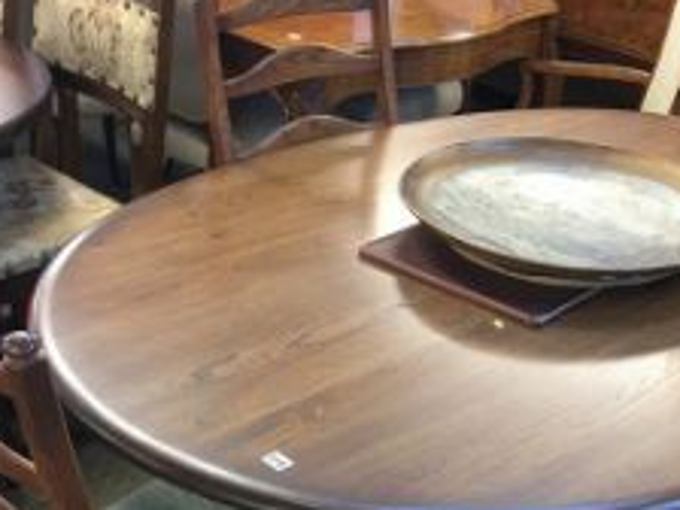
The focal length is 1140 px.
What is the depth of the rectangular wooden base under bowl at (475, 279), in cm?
146.4
